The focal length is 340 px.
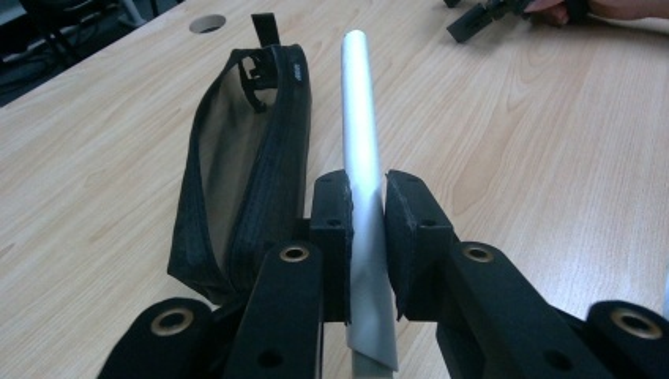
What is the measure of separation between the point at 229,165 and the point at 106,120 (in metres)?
0.17

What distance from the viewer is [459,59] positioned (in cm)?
36.0

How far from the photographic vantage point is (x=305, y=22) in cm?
43.2

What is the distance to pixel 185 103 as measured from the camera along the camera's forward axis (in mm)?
353

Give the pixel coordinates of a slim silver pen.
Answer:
(358,101)

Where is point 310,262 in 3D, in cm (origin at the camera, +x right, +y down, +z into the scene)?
(-0.5, 1.5, 7.1)

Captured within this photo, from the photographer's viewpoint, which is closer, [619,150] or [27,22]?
[619,150]

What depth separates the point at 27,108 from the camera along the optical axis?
372 millimetres

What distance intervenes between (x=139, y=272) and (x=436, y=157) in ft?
0.79

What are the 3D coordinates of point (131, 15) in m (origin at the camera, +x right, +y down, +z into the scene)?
(-0.984, -0.848, 1.647)

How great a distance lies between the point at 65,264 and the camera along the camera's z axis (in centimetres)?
24.9

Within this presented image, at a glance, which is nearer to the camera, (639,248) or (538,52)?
(639,248)

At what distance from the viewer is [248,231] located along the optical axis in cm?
17.5

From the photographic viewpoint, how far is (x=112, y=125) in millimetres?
342

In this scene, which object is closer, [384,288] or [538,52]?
[384,288]

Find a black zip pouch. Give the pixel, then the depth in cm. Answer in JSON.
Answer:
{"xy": [237, 158], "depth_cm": 29.0}

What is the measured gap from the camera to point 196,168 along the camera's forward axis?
0.642 ft

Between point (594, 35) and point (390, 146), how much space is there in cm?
27.4

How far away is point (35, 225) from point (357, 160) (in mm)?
294
